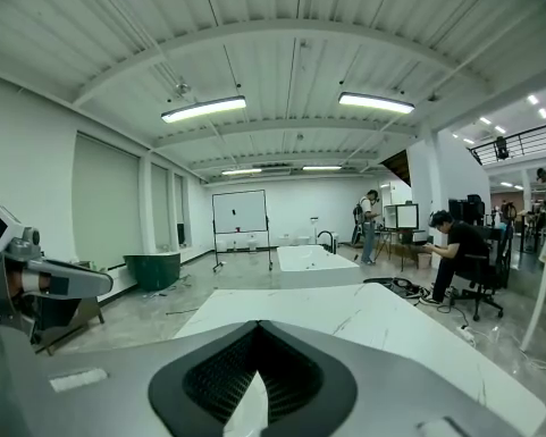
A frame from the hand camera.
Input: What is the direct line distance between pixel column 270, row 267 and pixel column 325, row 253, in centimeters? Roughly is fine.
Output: About 156 centimeters, straight-line.
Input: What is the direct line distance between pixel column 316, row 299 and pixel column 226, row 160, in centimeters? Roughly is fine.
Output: About 450 centimeters, straight-line.
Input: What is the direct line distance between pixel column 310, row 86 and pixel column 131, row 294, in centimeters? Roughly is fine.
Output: About 421 centimeters, straight-line.
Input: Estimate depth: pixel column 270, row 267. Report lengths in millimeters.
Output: That's 3541 millimeters.
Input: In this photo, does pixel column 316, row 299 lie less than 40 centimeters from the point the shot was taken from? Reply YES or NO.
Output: NO
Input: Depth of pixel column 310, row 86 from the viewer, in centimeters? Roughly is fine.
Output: About 214 centimeters.
